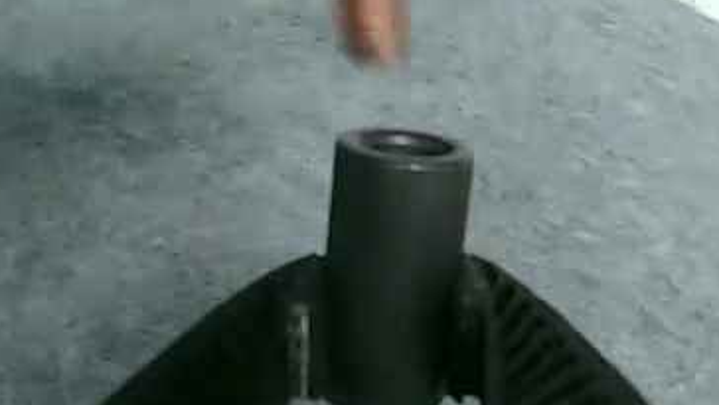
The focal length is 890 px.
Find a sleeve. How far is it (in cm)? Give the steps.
Pixel: (396, 228)
Endpoints: (322, 266), (460, 281)
Apparent size = sqrt((460 - 322)^2 + (281 - 266)^2) = 139 px
True size ≈ 1.9 cm
Depth = focal length * true size / apparent size = 890 * 1.9 / 139 = 12.2 cm
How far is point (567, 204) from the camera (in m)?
0.322
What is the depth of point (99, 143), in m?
0.294
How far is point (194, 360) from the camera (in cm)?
10.0
